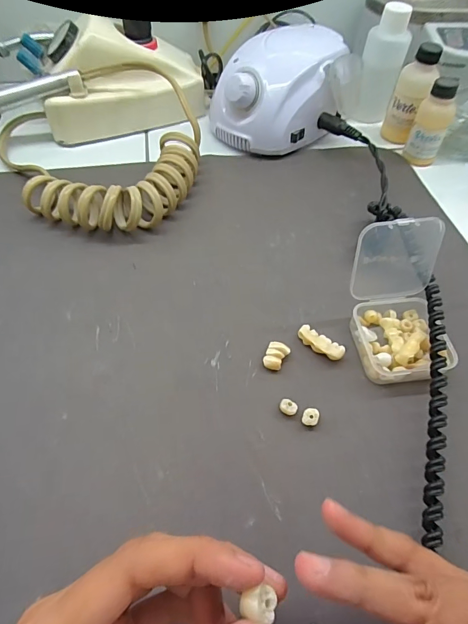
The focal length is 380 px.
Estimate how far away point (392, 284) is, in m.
0.216
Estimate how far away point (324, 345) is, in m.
0.251
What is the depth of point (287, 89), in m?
0.348
